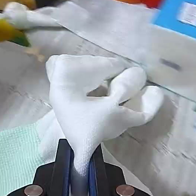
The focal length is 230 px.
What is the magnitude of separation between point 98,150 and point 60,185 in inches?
1.22

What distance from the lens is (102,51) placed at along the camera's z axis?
0.205 meters

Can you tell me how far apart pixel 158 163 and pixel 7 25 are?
8.15 inches

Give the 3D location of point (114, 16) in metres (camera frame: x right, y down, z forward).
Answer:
(0.019, -0.088, 0.238)

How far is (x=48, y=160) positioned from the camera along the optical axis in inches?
5.23

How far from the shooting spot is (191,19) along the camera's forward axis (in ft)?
0.463

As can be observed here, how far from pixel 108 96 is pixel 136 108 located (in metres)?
0.022

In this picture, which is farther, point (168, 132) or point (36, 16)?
point (36, 16)

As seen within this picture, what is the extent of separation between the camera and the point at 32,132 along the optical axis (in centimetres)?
14.6

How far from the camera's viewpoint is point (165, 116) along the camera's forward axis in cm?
16.3

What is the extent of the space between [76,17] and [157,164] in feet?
0.539

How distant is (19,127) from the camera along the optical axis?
6.26 inches

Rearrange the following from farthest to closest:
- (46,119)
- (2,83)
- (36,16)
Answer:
(36,16), (2,83), (46,119)

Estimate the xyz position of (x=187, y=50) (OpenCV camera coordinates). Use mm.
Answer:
(60, -31, 142)

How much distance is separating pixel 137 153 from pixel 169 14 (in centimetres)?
9.8

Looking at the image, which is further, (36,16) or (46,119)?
(36,16)

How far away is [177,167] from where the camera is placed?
0.141m

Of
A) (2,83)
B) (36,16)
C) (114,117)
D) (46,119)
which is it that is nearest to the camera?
(114,117)

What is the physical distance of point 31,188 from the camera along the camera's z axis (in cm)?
7.6

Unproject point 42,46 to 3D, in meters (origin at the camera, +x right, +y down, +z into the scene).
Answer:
(-0.052, -0.049, 0.210)

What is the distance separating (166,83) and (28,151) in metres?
0.113

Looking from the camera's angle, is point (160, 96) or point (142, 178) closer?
point (142, 178)

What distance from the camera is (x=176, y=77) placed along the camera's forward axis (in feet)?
0.539
